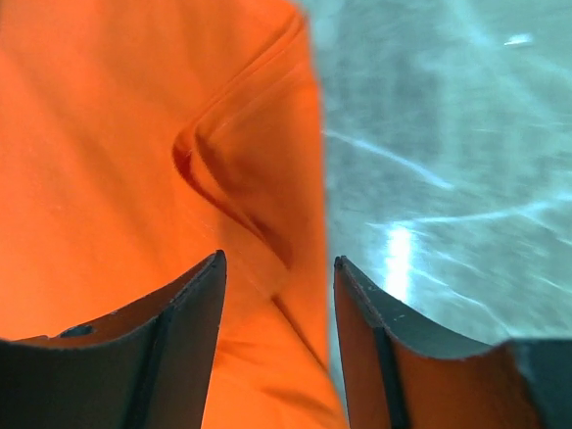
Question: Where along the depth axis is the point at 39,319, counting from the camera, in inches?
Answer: Roughly 8.7 in

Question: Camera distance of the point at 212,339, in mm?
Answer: Roughly 127 mm

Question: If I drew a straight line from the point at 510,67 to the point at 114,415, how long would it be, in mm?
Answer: Roughly 227 mm

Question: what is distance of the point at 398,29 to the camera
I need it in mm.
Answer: Roughly 197 mm

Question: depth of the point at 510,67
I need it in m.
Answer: Roughly 0.197 m

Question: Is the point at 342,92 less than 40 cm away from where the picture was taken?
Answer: Yes

